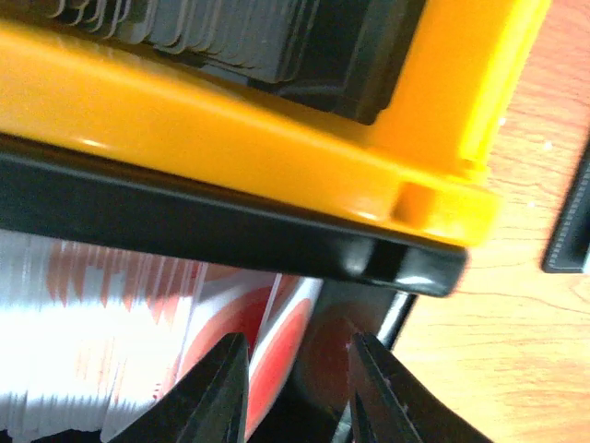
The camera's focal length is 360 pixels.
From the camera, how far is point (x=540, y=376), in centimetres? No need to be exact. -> about 22 cm
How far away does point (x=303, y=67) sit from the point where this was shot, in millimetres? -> about 101 mm
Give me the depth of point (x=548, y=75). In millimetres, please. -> about 148 mm
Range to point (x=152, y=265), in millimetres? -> about 100 mm
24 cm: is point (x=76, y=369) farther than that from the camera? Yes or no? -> no
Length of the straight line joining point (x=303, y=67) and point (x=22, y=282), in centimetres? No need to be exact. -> about 9 cm
